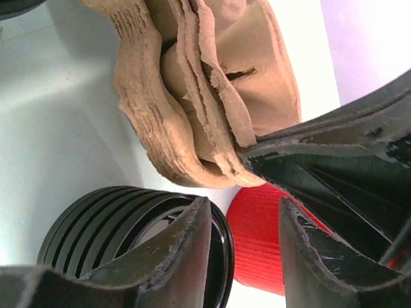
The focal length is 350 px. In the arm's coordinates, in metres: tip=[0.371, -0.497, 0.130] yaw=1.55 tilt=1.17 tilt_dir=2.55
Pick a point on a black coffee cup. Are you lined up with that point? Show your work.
Black coffee cup: pixel (95, 223)
Going straight down, the gripper lands at: (243, 204)
Error right in the image: about -0.030 m
Error up in the image: about -0.011 m
Image right, in the arm's axes = (cos(yaw), sin(yaw)) = (cos(1.55), sin(1.55)) = (0.021, 1.000)
Image up, in the arm's axes = (-sin(yaw), cos(yaw)) = (-1.000, 0.021)
Move = error right * image right + error up * image up = -0.030 * (0.021, 1.000) + (-0.011) * (-1.000, 0.021) = (0.010, -0.030) m
Goal = tip + move = (0.371, -0.497) + (0.010, -0.030) = (0.381, -0.527) m
Length of the move = sqrt(0.010^2 + (-0.030)^2) = 0.032 m
Lined up (within 0.02 m)? 0.032 >= 0.02, so no
